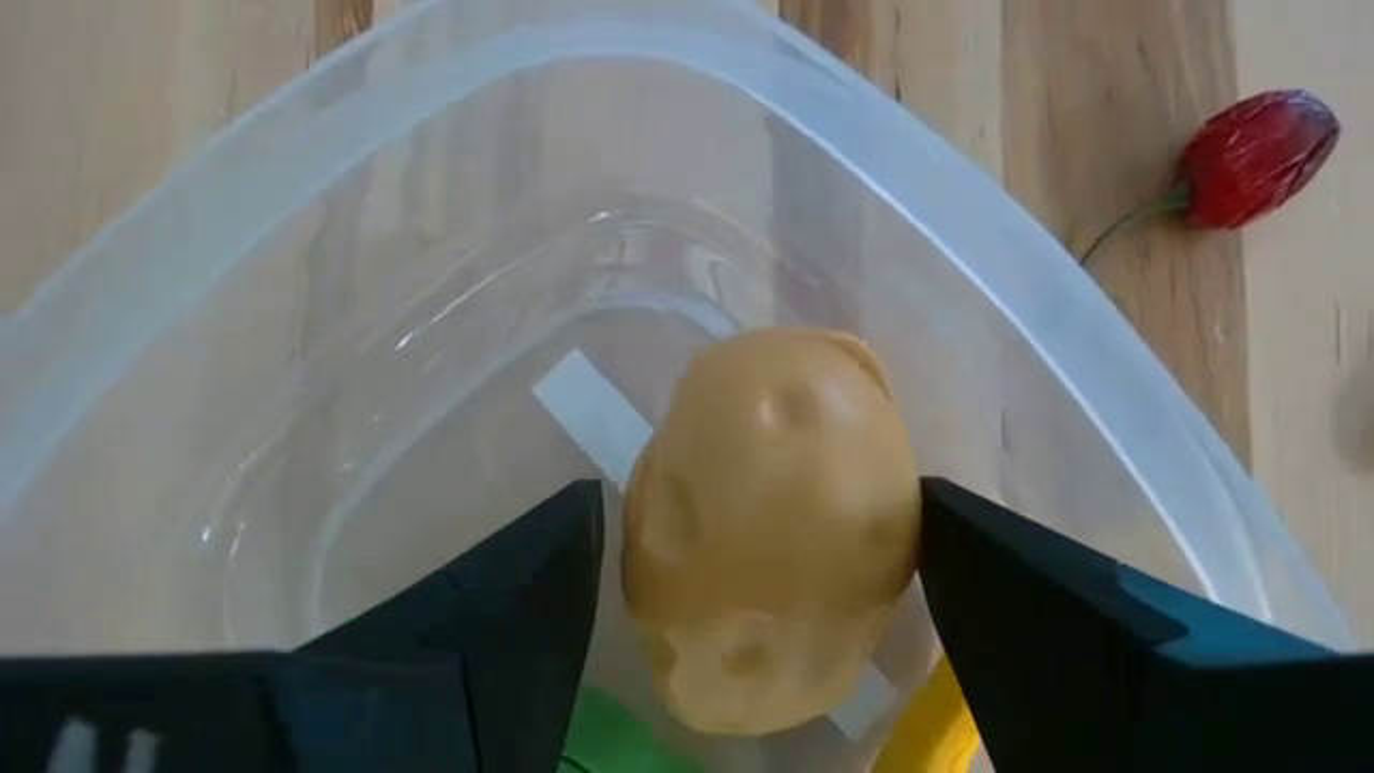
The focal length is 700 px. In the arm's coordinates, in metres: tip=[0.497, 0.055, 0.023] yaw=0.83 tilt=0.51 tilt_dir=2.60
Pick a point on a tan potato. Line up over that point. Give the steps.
Tan potato: pixel (776, 494)
Where the gripper would land: (764, 508)
Gap right in the image ≈ 0.002 m
Gap up in the image ≈ 0.002 m
Image right, in the arm's axes = (cos(yaw), sin(yaw)) = (cos(0.83), sin(0.83)) = (0.675, 0.738)
Image up, in the arm's axes = (-sin(yaw), cos(yaw)) = (-0.738, 0.675)
Move = gap right × image right + gap up × image up = 0.002 × (0.675, 0.738) + 0.002 × (-0.738, 0.675) = (0.000, 0.003) m
New position = tip + move = (0.497, 0.055) + (0.000, 0.003) = (0.497, 0.058) m
Length of the move = √(0.000² + 0.003²) = 0.003 m
Lined up to begin with (within 0.02 m)? 0.003 < 0.02, so yes
